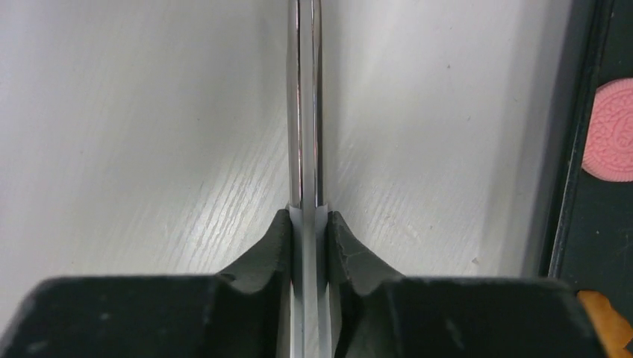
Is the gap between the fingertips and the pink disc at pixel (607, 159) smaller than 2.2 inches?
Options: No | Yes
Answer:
No
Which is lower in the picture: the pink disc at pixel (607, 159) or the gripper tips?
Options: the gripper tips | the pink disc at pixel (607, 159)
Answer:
the gripper tips
